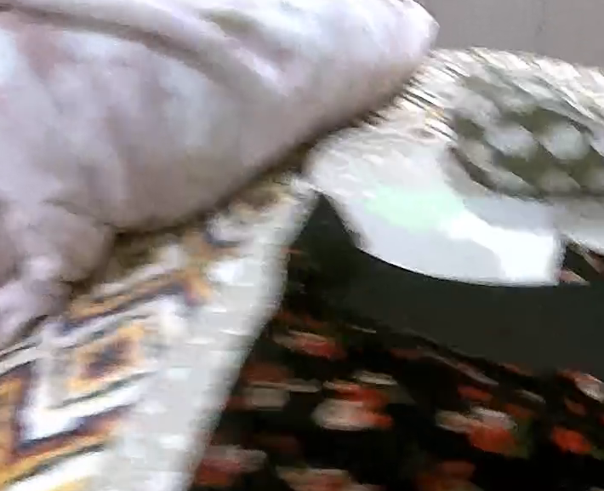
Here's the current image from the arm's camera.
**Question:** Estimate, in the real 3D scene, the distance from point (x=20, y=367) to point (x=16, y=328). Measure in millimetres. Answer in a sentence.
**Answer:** A straight line from point (x=20, y=367) to point (x=16, y=328) would be 38 millimetres long.

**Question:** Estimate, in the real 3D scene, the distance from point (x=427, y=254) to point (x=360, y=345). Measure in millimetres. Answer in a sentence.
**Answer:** A straight line from point (x=427, y=254) to point (x=360, y=345) would be 185 millimetres long.

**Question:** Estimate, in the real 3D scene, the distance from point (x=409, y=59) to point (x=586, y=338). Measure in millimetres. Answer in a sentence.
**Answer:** A straight line from point (x=409, y=59) to point (x=586, y=338) would be 718 millimetres long.

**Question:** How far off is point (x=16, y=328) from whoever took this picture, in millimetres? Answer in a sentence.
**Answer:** Along the camera's viewing axis, point (x=16, y=328) is 379 millimetres out.

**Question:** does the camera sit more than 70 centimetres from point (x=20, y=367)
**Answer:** No.

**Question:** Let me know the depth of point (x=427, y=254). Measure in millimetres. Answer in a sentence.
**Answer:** In camera coordinates, point (x=427, y=254) has a depth of 434 millimetres.

